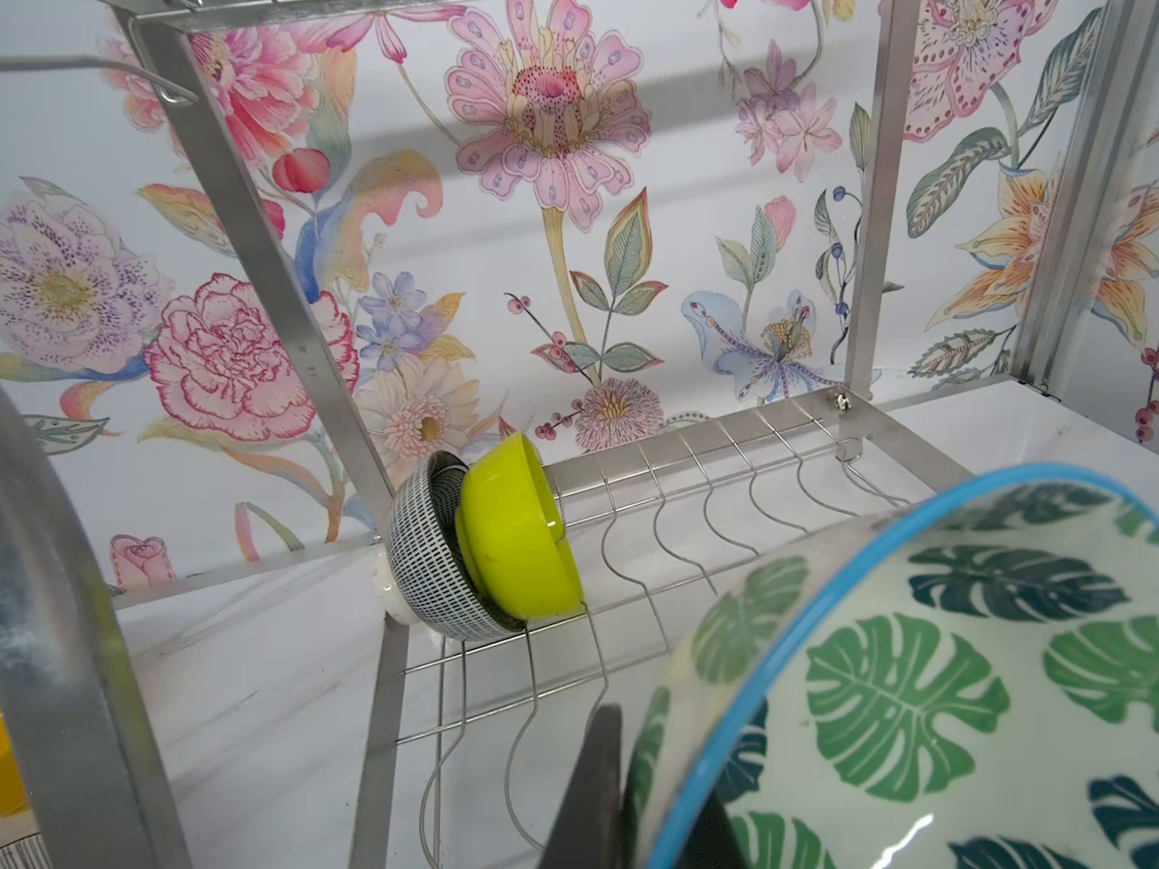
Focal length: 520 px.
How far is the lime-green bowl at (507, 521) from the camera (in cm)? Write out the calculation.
Physical size ≈ 9.0 cm
Edges: (487, 454), (537, 617)
Size in pixels = √((537 - 487)² + (617 - 454)²) = 170 px
Distance from the camera = focal length · physical size / size in pixels = 520 · 9.0 / 170 = 27.5 cm
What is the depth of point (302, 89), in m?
0.353
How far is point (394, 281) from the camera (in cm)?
42.2
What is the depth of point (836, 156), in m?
0.454
